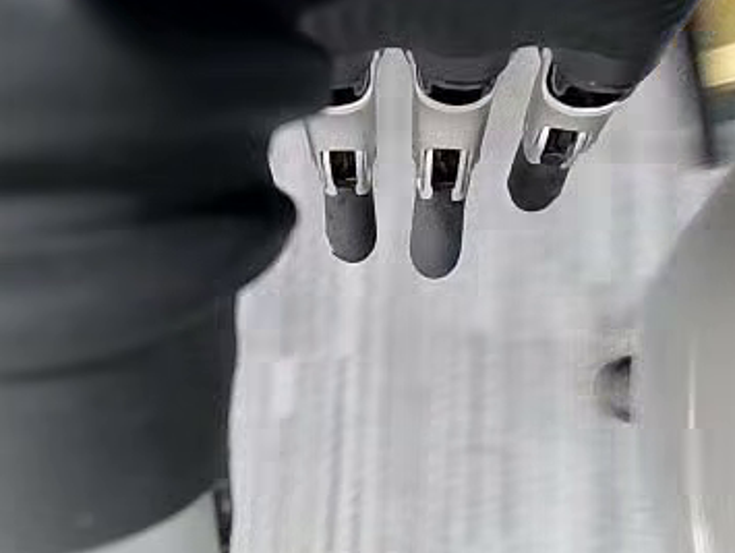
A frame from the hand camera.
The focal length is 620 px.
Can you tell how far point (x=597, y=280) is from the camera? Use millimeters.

577 millimeters

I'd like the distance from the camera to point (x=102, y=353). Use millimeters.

50 millimeters

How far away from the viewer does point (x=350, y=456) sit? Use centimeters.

67.3 centimeters

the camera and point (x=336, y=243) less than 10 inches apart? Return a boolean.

True

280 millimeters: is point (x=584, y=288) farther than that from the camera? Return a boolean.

True

